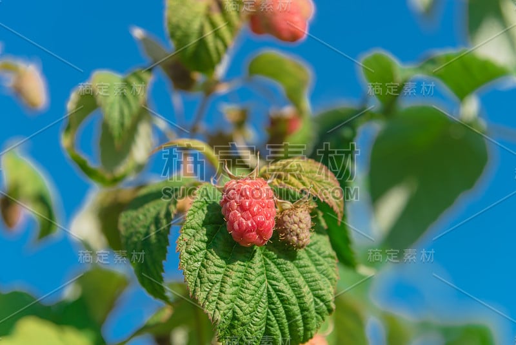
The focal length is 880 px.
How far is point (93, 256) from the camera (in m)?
0.346
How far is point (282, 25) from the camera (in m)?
0.332
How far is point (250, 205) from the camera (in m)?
0.264
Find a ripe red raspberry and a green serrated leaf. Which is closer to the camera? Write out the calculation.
Ripe red raspberry: at (249, 210), depth ≈ 26.1 cm
Green serrated leaf: at (420, 171), depth ≈ 37.0 cm
Comparison: 26.1 < 37.0
Answer: ripe red raspberry
